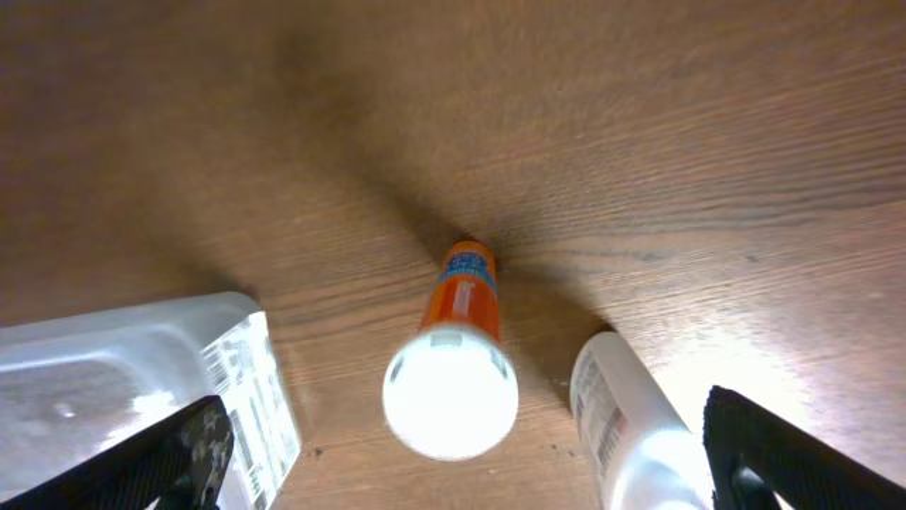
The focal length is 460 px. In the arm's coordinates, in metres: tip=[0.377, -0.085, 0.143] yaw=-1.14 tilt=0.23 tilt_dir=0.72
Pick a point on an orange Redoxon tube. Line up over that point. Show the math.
Orange Redoxon tube: pixel (463, 298)
Going straight down, the gripper lands at: (454, 373)
Gap right in the picture: about 0.000 m
Gap up in the picture: about 0.005 m
Picture right, in the arm's axes = (cos(yaw), sin(yaw)) = (cos(-1.14), sin(-1.14)) = (0.418, -0.909)
Picture up, in the arm's axes = (-sin(yaw), cos(yaw)) = (0.909, 0.418)
Move = gap right * picture right + gap up * picture up = 0.000 * (0.418, -0.909) + 0.005 * (0.909, 0.418) = (0.005, 0.002) m
New position = tip + move = (0.377, -0.085) + (0.005, 0.002) = (0.382, -0.083) m
Length of the move = sqrt(0.005^2 + 0.002^2) = 0.005 m
Already lined up (within 0.02 m)? 0.005 < 0.02, so yes
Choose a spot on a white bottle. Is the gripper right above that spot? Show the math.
White bottle: pixel (643, 448)
Going straight down, the gripper lands at: (454, 373)
Gap right in the picture: about 0.065 m
Gap up in the picture: about -0.048 m
Picture right, in the arm's axes = (cos(yaw), sin(yaw)) = (cos(-1.14), sin(-1.14)) = (0.418, -0.909)
Picture up, in the arm's axes = (-sin(yaw), cos(yaw)) = (0.909, 0.418)
Move = gap right * picture right + gap up * picture up = 0.065 * (0.418, -0.909) + (-0.048) * (0.909, 0.418) = (-0.016, -0.079) m
New position = tip + move = (0.377, -0.085) + (-0.016, -0.079) = (0.361, -0.164) m
Length of the move = sqrt((-0.016)^2 + (-0.079)^2) = 0.081 m
Lined up (within 0.02 m)? 0.081 >= 0.02, so no
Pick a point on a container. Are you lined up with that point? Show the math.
Container: pixel (102, 370)
Going straight down, the gripper lands at: (454, 373)
Gap right in the picture: about -0.225 m
Gap up in the picture: about -0.076 m
Picture right, in the arm's axes = (cos(yaw), sin(yaw)) = (cos(-1.14), sin(-1.14)) = (0.418, -0.909)
Picture up, in the arm's axes = (-sin(yaw), cos(yaw)) = (0.909, 0.418)
Move = gap right * picture right + gap up * picture up = -0.225 * (0.418, -0.909) + (-0.076) * (0.909, 0.418) = (-0.163, 0.173) m
New position = tip + move = (0.377, -0.085) + (-0.163, 0.173) = (0.214, 0.088) m
Length of the move = sqrt((-0.163)^2 + 0.173^2) = 0.238 m
Lined up (within 0.02 m)? 0.238 >= 0.02, so no
